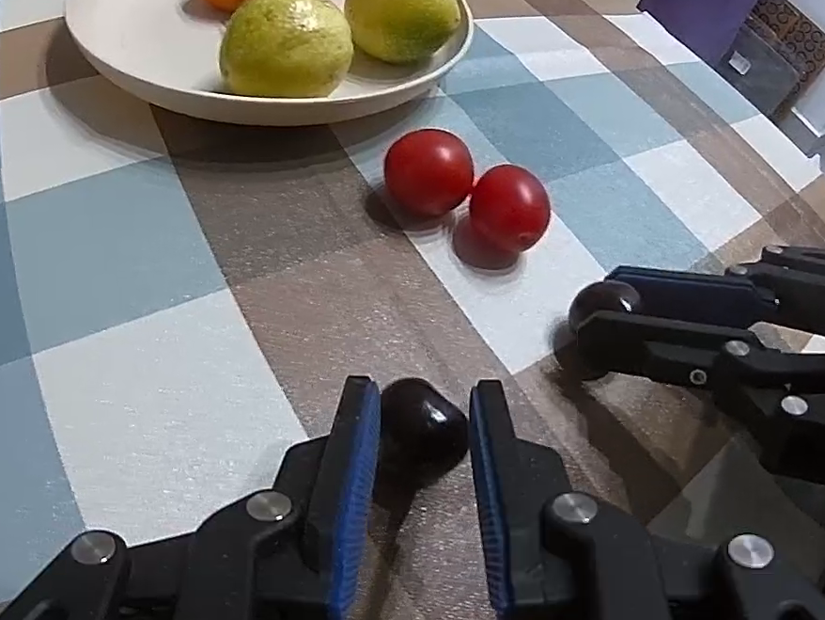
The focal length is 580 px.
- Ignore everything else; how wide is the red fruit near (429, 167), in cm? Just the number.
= 3.0
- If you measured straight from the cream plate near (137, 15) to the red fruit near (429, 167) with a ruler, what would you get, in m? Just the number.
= 0.172
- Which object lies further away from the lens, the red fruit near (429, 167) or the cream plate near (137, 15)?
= cream plate
